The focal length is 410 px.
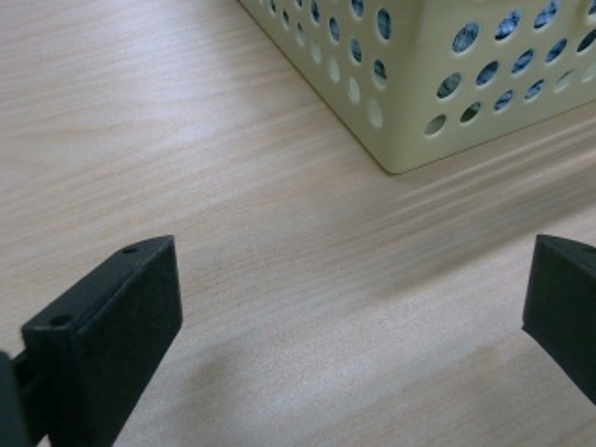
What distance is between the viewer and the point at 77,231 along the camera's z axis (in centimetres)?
14.1

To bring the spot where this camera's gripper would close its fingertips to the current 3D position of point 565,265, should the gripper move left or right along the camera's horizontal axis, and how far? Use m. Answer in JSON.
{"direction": "right", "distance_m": 0.038}

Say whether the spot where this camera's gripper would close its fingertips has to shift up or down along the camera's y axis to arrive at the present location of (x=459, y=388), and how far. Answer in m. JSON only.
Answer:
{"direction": "down", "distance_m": 0.036}

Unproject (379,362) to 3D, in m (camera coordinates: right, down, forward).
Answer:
(0.022, 0.038, 0.109)

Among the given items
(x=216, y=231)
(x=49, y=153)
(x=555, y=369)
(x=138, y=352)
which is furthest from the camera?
(x=49, y=153)

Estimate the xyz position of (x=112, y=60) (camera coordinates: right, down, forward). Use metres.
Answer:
(-0.092, -0.081, 0.205)

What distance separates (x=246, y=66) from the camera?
0.648 ft

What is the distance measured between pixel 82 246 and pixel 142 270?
0.07 metres

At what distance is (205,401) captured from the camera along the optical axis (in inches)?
4.15

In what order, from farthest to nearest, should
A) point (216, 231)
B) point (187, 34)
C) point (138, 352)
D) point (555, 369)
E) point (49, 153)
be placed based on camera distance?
point (187, 34) → point (49, 153) → point (216, 231) → point (555, 369) → point (138, 352)

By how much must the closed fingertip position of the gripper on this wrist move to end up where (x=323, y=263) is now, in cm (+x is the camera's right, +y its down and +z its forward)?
(-0.8, 0.5, 1.6)

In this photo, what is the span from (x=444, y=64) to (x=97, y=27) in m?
0.20

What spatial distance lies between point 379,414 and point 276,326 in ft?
0.12

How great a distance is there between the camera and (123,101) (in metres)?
0.18

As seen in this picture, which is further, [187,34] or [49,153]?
[187,34]

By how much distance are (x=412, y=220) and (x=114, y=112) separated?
0.442ft

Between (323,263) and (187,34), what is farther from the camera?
(187,34)

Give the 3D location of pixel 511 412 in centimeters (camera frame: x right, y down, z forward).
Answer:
(5.4, 4.8, 9.9)

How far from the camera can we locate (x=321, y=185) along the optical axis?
5.86 inches

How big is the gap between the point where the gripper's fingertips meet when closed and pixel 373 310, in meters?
0.02

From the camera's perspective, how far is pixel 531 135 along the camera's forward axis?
0.16 m

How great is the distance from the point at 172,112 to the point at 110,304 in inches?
5.07

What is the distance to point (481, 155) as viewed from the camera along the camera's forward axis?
0.15 m

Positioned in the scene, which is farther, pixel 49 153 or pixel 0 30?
pixel 0 30

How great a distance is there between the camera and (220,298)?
0.403 feet

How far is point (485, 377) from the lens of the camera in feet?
0.34

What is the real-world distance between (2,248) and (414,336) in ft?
0.44
